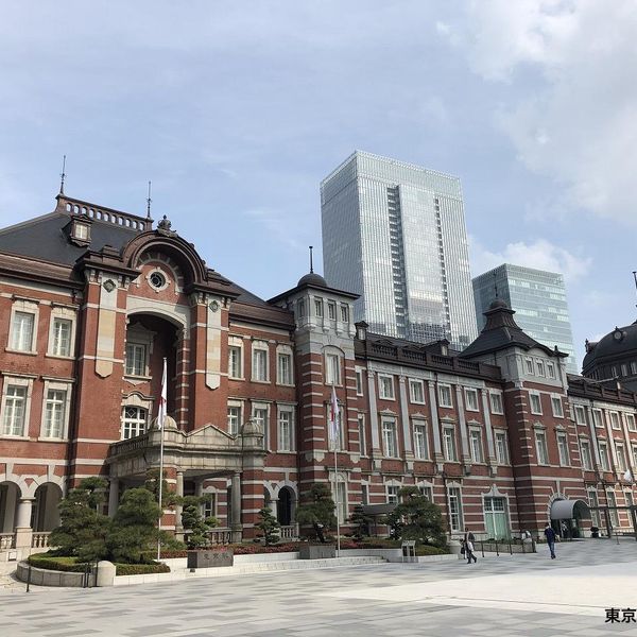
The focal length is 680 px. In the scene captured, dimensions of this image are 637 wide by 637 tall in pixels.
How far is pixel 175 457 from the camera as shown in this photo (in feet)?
92.9

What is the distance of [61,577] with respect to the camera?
70.9 feet

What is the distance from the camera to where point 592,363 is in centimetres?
7631

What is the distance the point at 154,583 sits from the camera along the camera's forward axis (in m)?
22.2

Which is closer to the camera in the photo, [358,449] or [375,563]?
[375,563]

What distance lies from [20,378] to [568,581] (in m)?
23.0

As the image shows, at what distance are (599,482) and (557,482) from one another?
7298 mm

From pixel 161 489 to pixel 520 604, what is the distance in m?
15.9

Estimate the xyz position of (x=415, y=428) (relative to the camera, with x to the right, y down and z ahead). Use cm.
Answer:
(638, 721, 4469)

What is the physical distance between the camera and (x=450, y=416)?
46938mm

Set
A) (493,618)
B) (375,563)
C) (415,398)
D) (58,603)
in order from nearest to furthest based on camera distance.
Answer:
(493,618)
(58,603)
(375,563)
(415,398)

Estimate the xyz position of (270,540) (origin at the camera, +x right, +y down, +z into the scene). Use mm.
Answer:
(-2145, 9877, 30234)

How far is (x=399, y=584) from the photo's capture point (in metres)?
19.7

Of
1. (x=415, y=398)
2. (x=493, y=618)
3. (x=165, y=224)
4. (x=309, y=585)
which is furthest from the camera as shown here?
(x=415, y=398)

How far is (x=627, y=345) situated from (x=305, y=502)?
5111 centimetres

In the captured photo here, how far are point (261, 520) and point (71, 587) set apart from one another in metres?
12.5

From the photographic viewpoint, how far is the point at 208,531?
2850 cm

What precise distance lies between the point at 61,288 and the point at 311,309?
1407cm

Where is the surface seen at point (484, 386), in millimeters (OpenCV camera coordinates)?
(12248, 5048, 50188)

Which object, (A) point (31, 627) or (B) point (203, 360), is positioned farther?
(B) point (203, 360)

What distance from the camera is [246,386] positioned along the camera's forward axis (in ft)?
120

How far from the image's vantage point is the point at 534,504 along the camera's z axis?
1884 inches

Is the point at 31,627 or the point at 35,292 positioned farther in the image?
the point at 35,292
